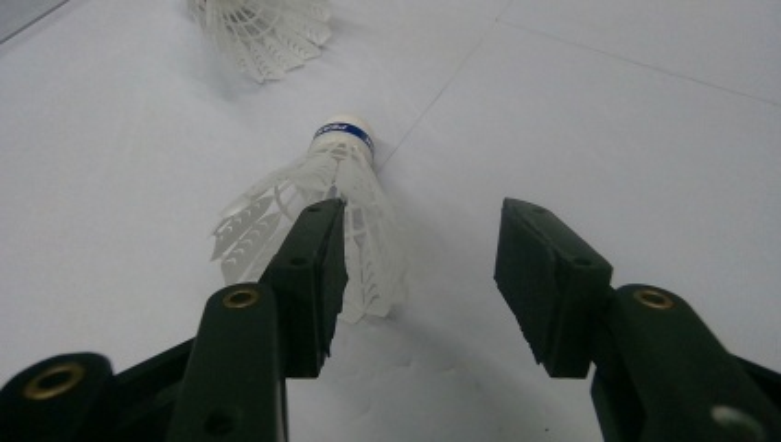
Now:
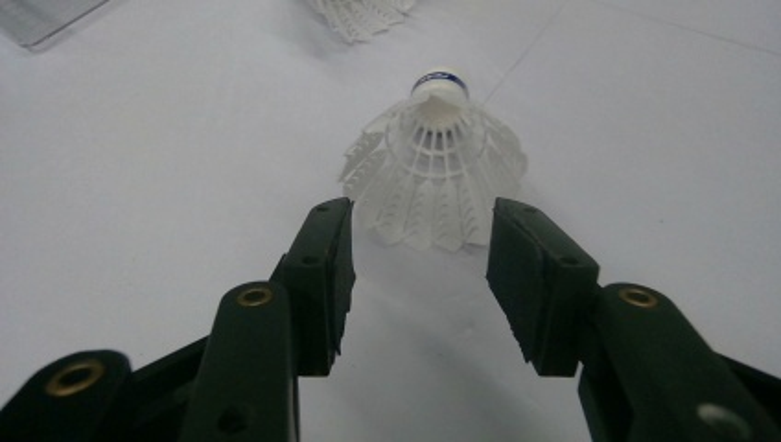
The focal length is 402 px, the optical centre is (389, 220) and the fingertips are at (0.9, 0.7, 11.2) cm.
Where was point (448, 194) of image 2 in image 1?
[350, 256]
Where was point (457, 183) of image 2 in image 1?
[360, 243]
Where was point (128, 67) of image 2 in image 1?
[22, 115]
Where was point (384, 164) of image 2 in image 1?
[278, 227]
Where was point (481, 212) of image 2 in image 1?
[381, 277]
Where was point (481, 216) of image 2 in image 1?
[382, 281]
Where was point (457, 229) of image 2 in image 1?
[359, 296]
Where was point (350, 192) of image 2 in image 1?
[234, 266]
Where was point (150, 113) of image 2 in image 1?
[42, 168]
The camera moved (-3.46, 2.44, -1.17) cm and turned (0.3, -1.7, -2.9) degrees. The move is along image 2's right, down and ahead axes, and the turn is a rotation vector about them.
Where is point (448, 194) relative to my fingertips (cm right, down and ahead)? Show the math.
Match in image 1: (350, 256)
Lens distortion: small
Corrected for the turn = (350, 256) rotated by (-0.3, 1.7, 2.9) degrees = (360, 256)
Shift in x = 360 − 448 = -88 px
Pixels from centre = 360 − 389 = -29 px
Depth = (focal length × move right − pixels from centre × move ahead) / shift = (402 × (-3.46) − (-29) × (-1.17)) / (-88) = (-1390.92 − 33.93) / (-88) = -1424.85 / (-88) = 16.2 cm
Right of the camera = (x − centre x) × depth / focal length = (448 − 389) × 16.2 / 402 = 2.4 cm
Down from the camera = (y − centre y) × depth / focal length = (194 − 220) × 16.2 / 402 = -1.0 cm
Offset = (right, down, depth) − fingertips = (2.4, -1.0, 16.2) − (0.9, 0.7, 11.2) = (1.5, -1.7, 5.0) cm
Is that point where the fingertips would close? no
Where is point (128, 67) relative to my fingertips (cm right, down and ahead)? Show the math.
Match in image 1: (22, 115)
Lens distortion: small
Corrected for the turn = (22, 115) rotated by (-0.3, 1.7, 2.9) degrees = (49, 102)
Shift in x = 49 − 128 = -79 px
Pixels from centre = 49 − 389 = -340 px
Depth = (focal length × move right − pixels from centre × move ahead) / shift = (402 × (-3.46) − (-340) × (-1.17)) / (-79) = (-1390.92 − 397.8) / (-79) = -1788.72 / (-79) = 22.6 cm
Right of the camera ≈ -14.9 cm
Down from the camera ≈ -8.8 cm
Offset = (right, down, depth) − fingertips = (-14.9, -8.8, 22.6) − (0.9, 0.7, 11.2) = (-15.8, -9.5, 11.4) cm
Is that point where the fingertips would close? no
